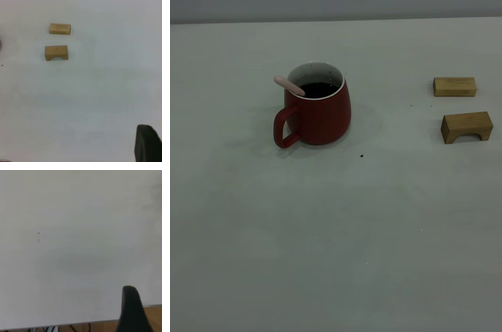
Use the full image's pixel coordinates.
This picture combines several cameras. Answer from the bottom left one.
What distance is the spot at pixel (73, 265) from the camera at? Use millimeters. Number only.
507
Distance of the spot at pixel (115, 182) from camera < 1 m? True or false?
True.
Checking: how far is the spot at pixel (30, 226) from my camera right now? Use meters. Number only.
0.563
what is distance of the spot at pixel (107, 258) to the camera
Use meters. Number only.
0.510
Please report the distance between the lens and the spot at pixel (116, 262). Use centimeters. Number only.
50.4
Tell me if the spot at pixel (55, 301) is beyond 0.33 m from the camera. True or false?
True.
